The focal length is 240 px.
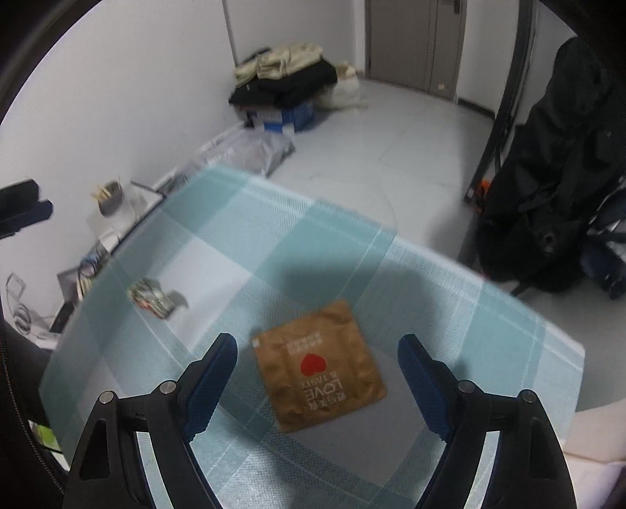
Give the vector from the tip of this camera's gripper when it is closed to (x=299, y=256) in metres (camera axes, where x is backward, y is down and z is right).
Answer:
(-0.021, -0.043, -0.012)

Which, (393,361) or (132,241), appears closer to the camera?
(393,361)

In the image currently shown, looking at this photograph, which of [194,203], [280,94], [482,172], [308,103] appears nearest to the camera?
[194,203]

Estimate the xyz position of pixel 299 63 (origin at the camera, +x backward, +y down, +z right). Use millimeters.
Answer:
(-730, -832, -70)

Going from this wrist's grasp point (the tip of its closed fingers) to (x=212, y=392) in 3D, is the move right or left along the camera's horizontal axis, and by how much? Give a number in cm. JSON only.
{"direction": "left", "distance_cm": 4.0}

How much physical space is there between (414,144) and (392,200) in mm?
353

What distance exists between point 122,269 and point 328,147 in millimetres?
785

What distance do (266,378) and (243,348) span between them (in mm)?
22

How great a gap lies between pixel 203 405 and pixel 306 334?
0.227 feet

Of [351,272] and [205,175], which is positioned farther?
[205,175]

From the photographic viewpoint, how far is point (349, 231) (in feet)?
0.517

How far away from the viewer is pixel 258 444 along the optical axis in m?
0.099

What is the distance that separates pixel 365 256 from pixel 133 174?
0.940 m

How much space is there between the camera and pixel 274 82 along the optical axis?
72.7cm

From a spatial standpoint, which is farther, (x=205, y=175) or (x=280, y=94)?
(x=280, y=94)

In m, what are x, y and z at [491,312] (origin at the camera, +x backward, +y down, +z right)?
(-0.120, 0.028, 0.109)

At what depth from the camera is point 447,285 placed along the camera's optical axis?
133mm

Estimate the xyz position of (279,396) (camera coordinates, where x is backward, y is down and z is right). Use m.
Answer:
(-0.110, 0.066, -0.019)

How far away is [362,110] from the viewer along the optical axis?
926mm

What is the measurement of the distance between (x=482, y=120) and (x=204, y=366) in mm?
1676

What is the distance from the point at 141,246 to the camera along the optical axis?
0.160 meters

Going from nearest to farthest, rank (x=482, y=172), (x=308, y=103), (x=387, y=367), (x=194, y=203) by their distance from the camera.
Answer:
(x=387, y=367) → (x=194, y=203) → (x=482, y=172) → (x=308, y=103)

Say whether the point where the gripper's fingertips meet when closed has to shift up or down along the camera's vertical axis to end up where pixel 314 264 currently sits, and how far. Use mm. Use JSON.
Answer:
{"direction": "up", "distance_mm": 38}

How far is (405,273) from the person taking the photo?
0.456 feet

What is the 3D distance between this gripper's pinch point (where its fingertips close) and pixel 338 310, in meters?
0.017

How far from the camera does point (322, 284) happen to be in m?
0.140

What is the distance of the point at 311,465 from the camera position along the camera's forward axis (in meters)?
0.092
